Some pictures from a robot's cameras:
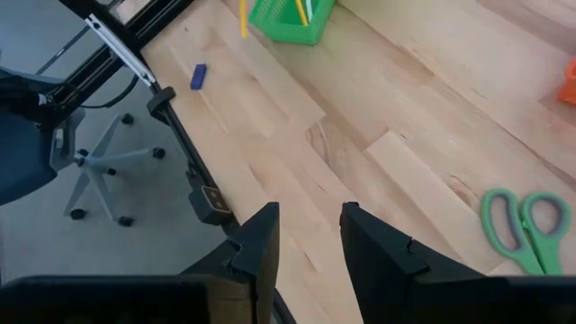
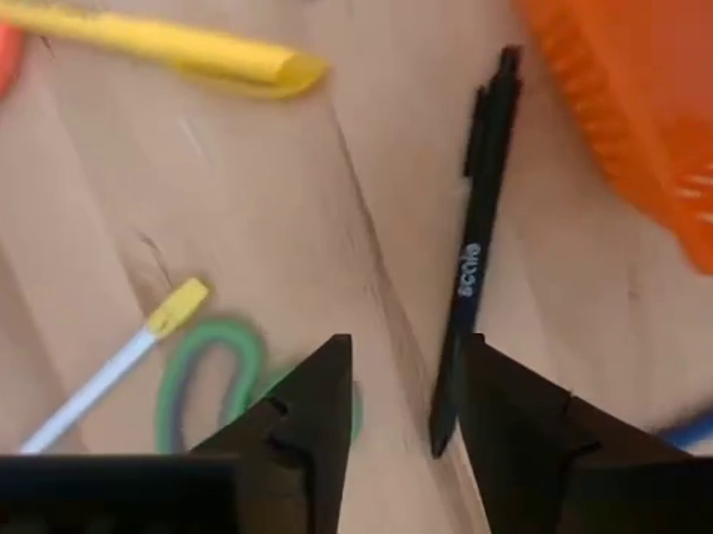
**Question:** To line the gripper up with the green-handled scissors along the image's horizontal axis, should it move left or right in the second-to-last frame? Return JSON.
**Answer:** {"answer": "right"}

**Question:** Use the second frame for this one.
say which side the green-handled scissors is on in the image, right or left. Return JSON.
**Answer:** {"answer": "left"}

